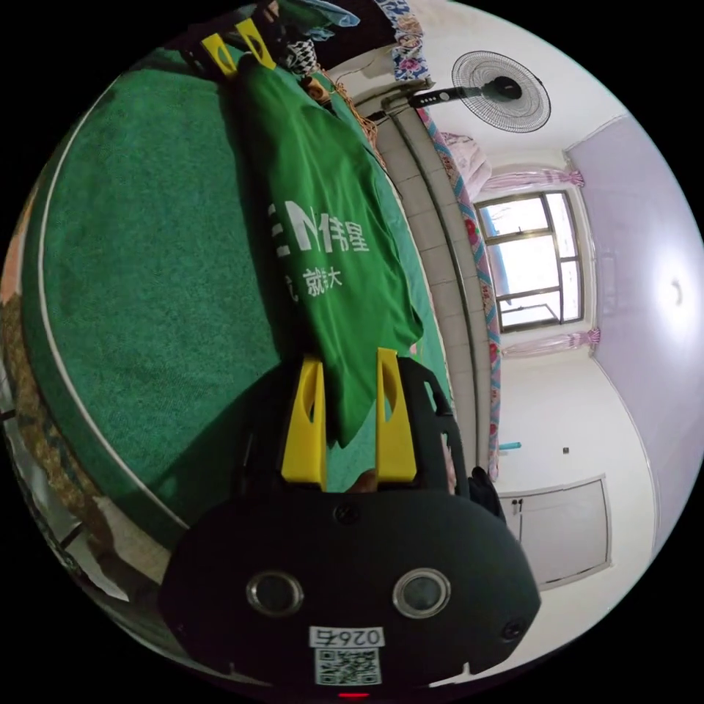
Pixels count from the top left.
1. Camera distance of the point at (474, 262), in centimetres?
Looks like 123.3 centimetres.
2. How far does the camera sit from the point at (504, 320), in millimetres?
3035 millimetres, roughly.
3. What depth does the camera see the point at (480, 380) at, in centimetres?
About 168.7 centimetres.
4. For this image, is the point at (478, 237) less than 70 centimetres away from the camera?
no
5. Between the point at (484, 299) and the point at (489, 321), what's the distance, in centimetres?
It's about 18.6 centimetres.
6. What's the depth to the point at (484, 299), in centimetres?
133.6 centimetres or so.
